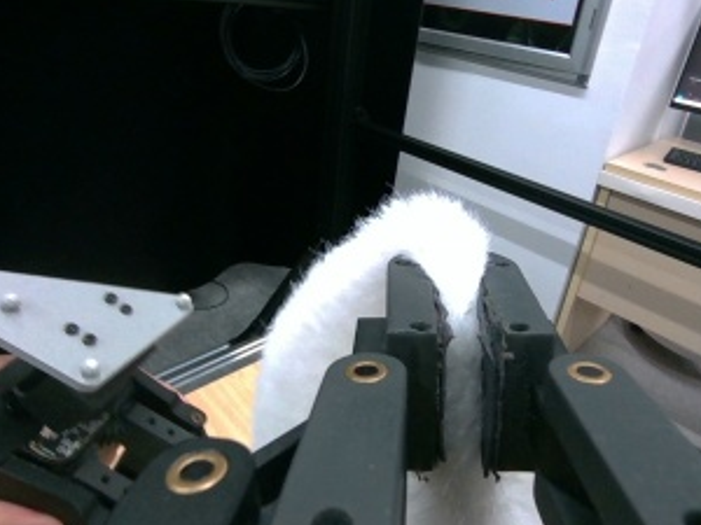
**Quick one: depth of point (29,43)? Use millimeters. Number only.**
1189

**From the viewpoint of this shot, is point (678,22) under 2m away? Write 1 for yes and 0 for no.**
1

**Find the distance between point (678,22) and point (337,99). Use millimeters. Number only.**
925

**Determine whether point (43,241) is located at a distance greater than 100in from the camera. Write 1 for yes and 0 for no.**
0

